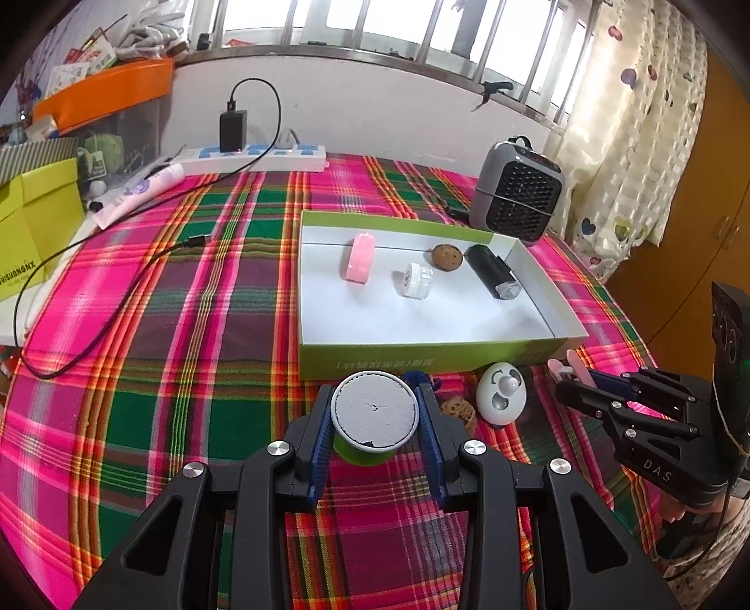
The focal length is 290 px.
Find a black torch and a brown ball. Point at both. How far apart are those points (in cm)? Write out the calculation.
Black torch: at (493, 272), depth ≈ 26.5 cm
Brown ball: at (446, 257), depth ≈ 25.9 cm
Difference in the image plane ≈ 5.2 cm
Depth difference = 26.5 − 25.9 = 0.6 cm
Distance = √(difference in the image plane² + depth difference²) = √(5.2² + 0.6²) = 5.2 cm
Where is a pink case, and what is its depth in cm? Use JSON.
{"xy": [360, 258], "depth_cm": 22.3}
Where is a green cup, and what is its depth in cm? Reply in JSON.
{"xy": [373, 425], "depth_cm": 10.0}
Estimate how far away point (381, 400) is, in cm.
10.7
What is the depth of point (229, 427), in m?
0.139
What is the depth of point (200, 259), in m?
0.220
